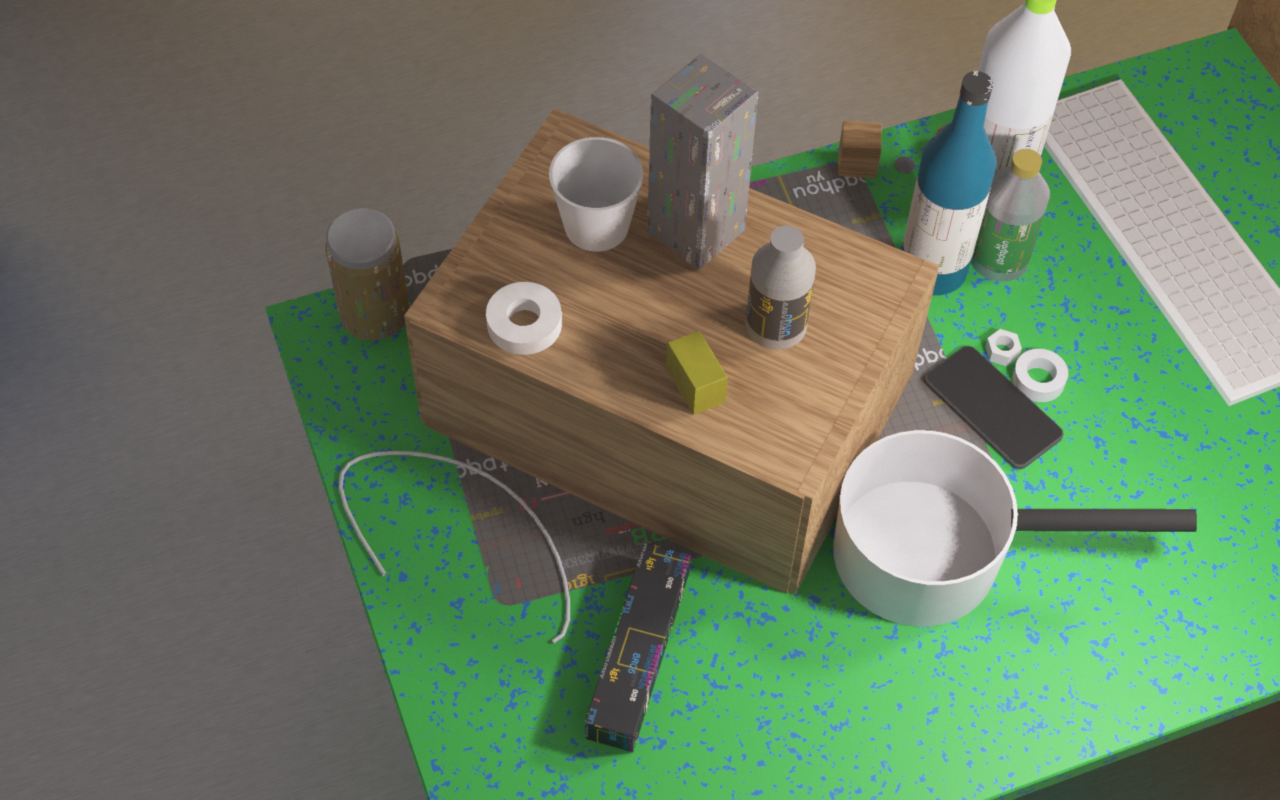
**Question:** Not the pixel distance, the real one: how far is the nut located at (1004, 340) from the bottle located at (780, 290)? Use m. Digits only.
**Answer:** 0.41

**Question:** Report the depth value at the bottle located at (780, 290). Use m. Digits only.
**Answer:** 1.72

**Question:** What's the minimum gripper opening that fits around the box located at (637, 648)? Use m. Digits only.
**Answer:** 0.05

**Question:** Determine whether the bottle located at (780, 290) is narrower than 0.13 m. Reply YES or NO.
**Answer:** YES.

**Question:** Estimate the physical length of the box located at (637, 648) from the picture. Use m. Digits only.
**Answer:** 0.20

